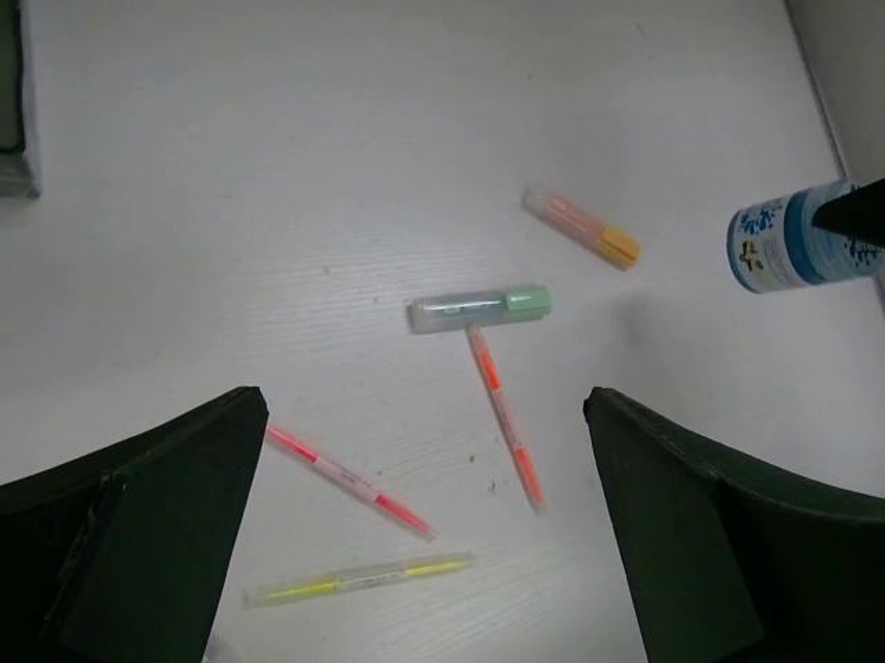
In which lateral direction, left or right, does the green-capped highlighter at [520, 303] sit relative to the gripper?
right
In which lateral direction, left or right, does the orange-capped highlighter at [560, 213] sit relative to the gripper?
right
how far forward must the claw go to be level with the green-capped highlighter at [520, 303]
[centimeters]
Around 20.7 cm forward.
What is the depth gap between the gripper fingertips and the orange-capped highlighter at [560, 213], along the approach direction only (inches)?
Around 11.6 in forward.
